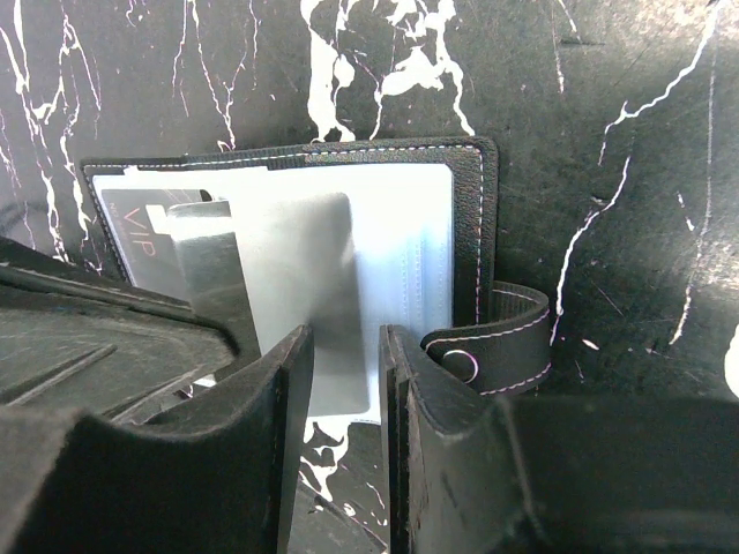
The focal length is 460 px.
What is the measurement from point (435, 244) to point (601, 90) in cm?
5.5

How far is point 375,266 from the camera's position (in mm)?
141

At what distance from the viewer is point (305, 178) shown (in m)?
0.138

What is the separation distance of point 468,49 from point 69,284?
0.136 m

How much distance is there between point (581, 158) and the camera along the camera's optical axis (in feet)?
0.364

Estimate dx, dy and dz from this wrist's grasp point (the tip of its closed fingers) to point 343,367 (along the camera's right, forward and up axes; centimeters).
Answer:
(-0.1, 1.1, -1.4)

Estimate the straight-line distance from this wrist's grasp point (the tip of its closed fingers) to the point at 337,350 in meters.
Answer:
0.011

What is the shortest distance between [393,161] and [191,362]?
0.091 metres

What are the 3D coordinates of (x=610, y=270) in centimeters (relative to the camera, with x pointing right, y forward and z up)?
(6.1, 11.5, 0.3)

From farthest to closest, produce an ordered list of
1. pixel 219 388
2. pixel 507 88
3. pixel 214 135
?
1. pixel 214 135
2. pixel 507 88
3. pixel 219 388

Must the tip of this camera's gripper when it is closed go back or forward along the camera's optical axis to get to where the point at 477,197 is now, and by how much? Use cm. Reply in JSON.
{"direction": "back", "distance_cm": 2.5}

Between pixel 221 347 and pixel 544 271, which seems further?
pixel 221 347

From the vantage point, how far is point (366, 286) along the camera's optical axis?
145 mm

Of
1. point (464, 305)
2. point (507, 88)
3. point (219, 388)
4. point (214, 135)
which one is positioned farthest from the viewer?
point (214, 135)

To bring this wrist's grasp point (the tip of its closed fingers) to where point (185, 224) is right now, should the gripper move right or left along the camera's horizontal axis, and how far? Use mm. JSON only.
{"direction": "left", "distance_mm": 51}

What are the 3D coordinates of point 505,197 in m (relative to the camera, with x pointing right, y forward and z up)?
(0.037, 0.124, 0.023)

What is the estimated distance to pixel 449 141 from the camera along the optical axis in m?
0.125

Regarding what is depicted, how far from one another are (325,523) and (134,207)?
0.574 ft

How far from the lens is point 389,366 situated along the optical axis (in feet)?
0.362

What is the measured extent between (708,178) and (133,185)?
174 millimetres

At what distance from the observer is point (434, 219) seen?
0.129m

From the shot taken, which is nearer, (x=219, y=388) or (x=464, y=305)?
(x=219, y=388)

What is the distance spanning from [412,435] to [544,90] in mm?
89

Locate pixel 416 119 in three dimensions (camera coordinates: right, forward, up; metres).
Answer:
(0.013, 0.130, 0.047)

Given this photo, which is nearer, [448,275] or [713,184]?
[713,184]

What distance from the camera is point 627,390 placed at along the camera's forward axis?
0.403 ft

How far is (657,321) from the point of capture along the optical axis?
11.3 cm
